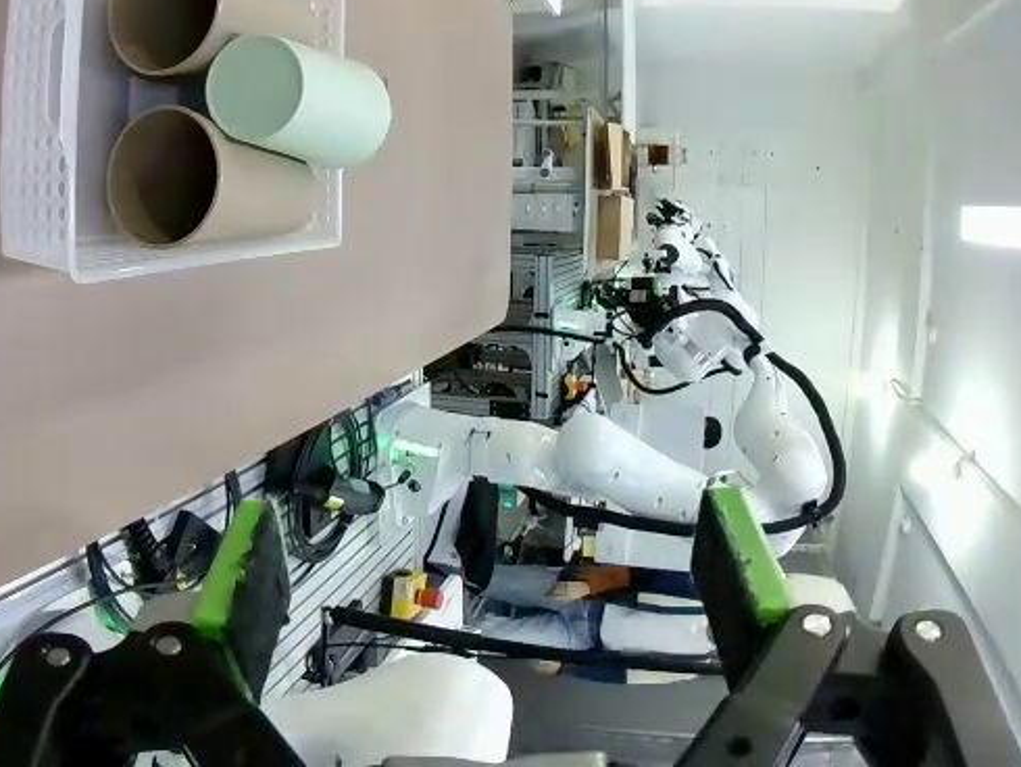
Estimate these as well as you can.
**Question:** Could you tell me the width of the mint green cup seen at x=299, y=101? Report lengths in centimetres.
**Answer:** 6.8 centimetres

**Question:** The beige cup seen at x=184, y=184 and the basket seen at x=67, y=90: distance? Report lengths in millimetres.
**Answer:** 152 millimetres

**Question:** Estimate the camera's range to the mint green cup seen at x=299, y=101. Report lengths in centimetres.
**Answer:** 41.6 centimetres

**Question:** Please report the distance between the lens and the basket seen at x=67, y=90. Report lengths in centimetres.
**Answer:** 31.7 centimetres

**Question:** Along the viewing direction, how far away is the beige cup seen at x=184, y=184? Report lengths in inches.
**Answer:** 18.4 inches

